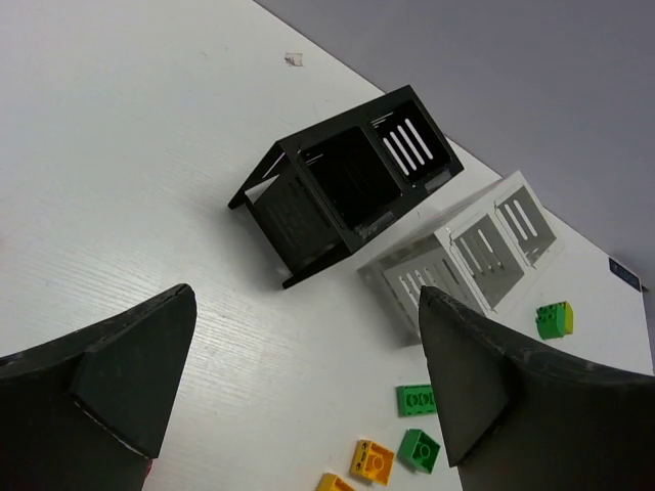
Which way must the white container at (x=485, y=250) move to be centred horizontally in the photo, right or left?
left
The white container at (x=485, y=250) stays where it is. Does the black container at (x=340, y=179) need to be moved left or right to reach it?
right
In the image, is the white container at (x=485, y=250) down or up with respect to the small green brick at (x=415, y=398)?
up
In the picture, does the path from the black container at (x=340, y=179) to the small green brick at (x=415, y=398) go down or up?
down
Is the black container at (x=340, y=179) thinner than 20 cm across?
yes
